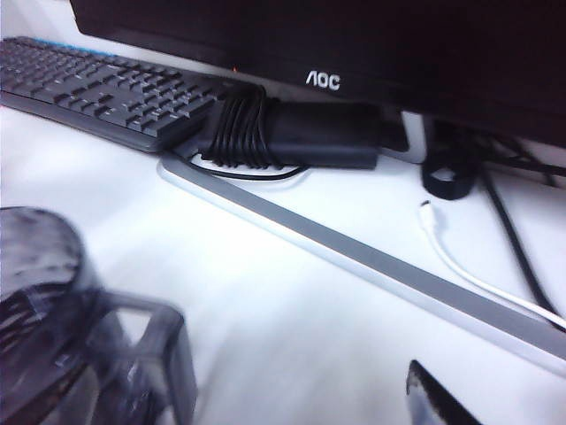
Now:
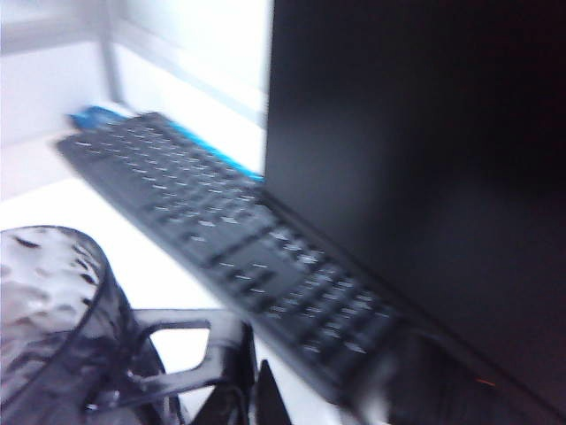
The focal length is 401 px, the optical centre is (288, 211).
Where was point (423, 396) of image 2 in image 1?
[218, 129]
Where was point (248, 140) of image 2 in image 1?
hidden
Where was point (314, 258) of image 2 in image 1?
[147, 84]
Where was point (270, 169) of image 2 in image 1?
out of view
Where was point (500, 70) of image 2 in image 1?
out of view
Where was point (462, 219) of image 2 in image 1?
out of view
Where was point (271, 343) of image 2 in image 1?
[107, 135]
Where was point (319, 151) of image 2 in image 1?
out of view
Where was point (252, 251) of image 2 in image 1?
[95, 89]
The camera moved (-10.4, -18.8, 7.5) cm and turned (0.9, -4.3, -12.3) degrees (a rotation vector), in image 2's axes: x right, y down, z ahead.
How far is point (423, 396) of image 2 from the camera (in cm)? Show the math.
Match in image 1: (218, 129)
Lens distortion: small
With the camera's turn undone = (218, 129) rotated by (-0.9, 4.3, 12.3) degrees = (267, 127)
Parallax in y = 127 − 396 = -269 px
Pixels from centre = 127 − 211 = -84 px
Depth = (focal length × move down − pixels from centre × move ahead) ÷ parallax = (401 × (-18.8) − (-84) × 7.5) ÷ (-269) = (-7538.8 − (-630)) ÷ (-269) = -6908.8 ÷ (-269) = 25.7 cm
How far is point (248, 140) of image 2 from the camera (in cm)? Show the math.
Match in image 1: hidden, so can't triangulate
Depth by eye ≈ 46.7 cm
